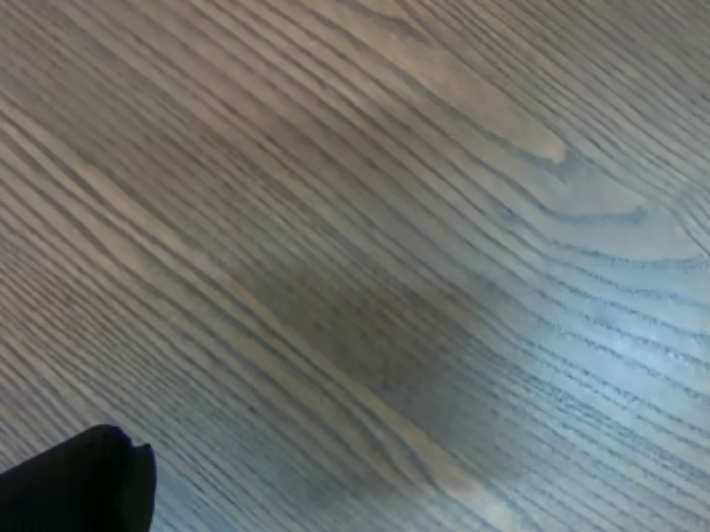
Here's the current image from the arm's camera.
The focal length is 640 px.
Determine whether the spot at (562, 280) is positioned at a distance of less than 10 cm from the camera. no
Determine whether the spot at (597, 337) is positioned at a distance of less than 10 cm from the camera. no
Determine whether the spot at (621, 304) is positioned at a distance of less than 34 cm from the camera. yes
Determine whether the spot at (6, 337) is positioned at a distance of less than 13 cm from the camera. no
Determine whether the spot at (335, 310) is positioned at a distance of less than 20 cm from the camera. no
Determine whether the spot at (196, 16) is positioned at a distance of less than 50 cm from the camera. yes
